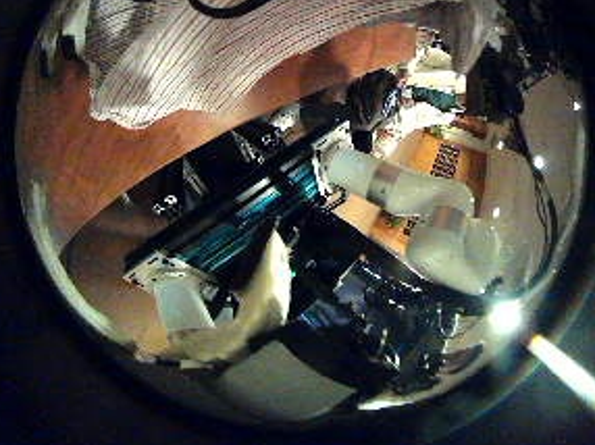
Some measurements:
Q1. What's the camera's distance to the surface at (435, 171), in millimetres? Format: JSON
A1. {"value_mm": 3924}

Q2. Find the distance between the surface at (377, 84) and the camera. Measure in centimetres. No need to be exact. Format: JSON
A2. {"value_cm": 50}

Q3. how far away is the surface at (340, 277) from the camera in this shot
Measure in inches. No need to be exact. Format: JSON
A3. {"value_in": 13}

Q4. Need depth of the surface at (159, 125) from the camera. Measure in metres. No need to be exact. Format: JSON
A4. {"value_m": 0.09}

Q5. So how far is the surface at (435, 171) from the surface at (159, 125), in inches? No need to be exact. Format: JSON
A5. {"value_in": 240}

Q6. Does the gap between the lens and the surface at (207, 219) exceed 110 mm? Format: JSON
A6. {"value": true}

